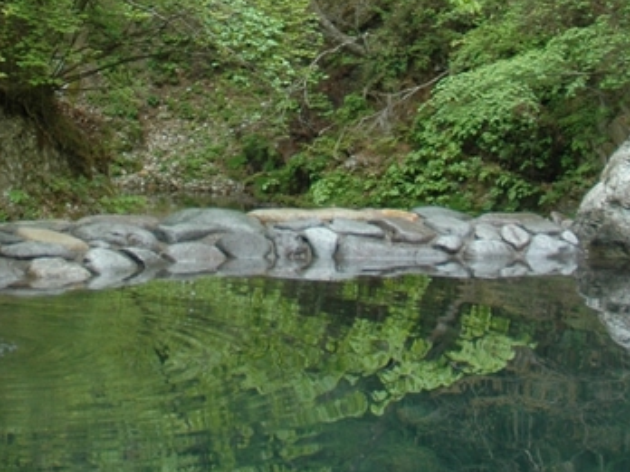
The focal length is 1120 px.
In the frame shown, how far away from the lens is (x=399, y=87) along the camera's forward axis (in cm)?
1532

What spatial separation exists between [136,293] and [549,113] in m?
6.68

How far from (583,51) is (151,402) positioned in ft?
24.5

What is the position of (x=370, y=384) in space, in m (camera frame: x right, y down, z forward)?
(0.26, 0.71, 5.45)

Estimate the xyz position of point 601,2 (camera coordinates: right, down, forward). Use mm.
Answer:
(2981, -2429, 11603)

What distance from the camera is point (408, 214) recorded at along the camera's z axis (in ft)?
34.1

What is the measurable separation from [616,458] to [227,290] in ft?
12.7

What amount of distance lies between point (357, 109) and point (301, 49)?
406cm

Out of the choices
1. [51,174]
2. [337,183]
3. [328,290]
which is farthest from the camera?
[337,183]

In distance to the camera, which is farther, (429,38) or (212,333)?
(429,38)

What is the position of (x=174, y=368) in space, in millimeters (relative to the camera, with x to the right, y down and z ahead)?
(-695, 652, 5557)

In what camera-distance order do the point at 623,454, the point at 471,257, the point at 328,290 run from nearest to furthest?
the point at 623,454 < the point at 328,290 < the point at 471,257

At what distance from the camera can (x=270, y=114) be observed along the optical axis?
14.5 metres

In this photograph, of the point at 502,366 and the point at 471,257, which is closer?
the point at 502,366

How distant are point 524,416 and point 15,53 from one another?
6.92 meters

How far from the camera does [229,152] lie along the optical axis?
16794 mm

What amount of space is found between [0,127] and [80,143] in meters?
1.62

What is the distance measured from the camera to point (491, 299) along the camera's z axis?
786 centimetres

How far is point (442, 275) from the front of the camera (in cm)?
893

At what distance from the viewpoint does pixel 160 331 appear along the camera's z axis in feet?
20.7

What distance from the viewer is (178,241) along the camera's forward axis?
30.1 feet

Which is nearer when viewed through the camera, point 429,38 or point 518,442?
point 518,442

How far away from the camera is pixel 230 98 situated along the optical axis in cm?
1573
